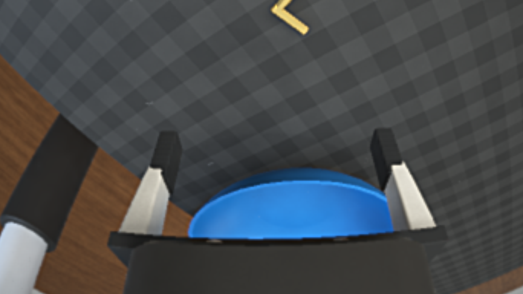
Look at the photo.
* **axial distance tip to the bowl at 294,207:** 6.8 centimetres
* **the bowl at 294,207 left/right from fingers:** right: 1.6 centimetres
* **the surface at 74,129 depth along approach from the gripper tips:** 22.7 centimetres
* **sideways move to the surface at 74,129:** left: 30.6 centimetres
